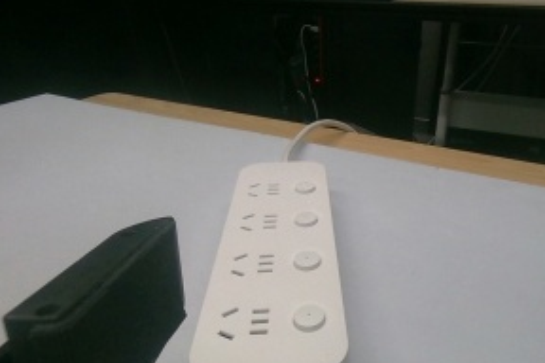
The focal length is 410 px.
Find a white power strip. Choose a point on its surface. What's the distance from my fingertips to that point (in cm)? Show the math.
Where the fingertips would meet: at (357, 237), depth ≈ 11.2 cm
White power strip: at (267, 354), depth ≈ 16.9 cm
Forward = object depth - fingertip depth = 16.9 - 11.2 = 5.7 cm
Right of the fingertips ≈ -3.2 cm
Down from the fingertips ≈ 5.2 cm
Straight-line distance = √(forward² + right² + down²) = √(5.7² + (-3.2)² + 5.2²) = 8.4 cm
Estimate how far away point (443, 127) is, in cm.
172.4
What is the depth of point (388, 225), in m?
0.31
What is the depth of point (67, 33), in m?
1.15
